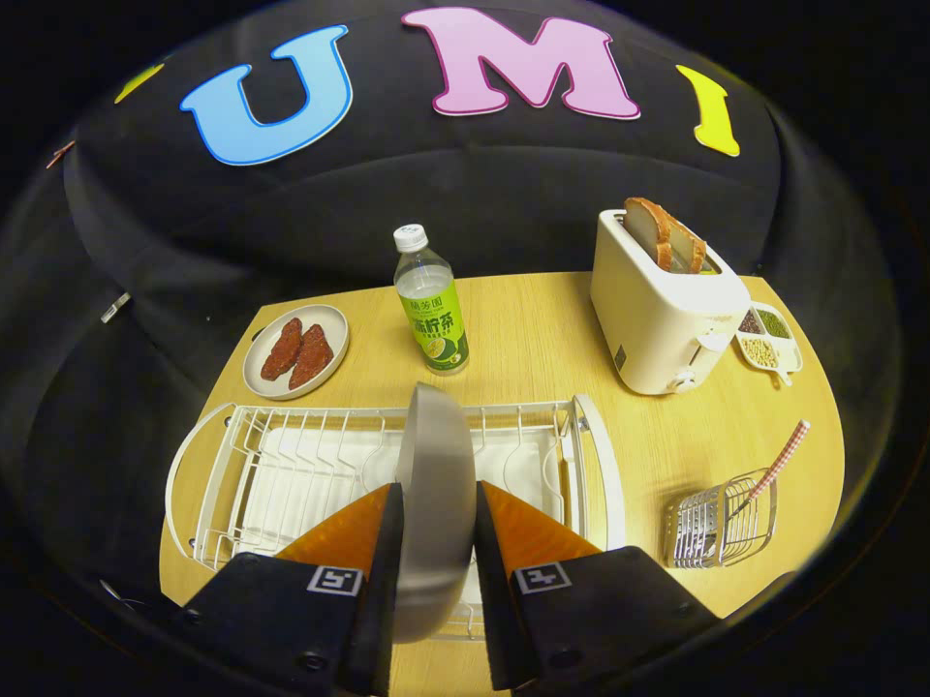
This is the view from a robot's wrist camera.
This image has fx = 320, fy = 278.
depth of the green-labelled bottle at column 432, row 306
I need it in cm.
31.2 cm.
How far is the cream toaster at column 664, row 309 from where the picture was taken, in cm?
22.7 cm.
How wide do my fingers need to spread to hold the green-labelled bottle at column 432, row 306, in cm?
5.7 cm.
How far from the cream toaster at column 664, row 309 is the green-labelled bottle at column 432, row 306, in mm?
223 mm.
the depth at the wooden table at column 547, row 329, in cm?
42.6 cm.
